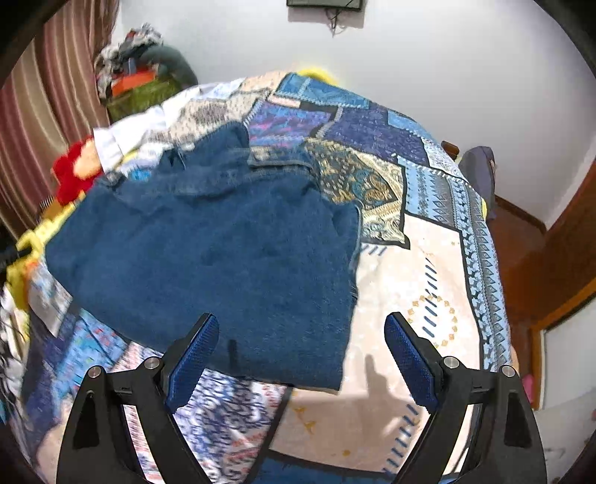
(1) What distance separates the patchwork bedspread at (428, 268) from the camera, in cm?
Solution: About 21.9 centimeters
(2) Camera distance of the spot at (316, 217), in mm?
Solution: About 218 millimeters
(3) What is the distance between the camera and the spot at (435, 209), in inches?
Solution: About 11.5 inches
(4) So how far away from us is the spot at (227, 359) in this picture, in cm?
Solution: About 15.8 centimeters
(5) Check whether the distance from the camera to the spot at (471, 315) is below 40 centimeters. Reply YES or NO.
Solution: YES
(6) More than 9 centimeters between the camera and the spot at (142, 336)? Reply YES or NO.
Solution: YES
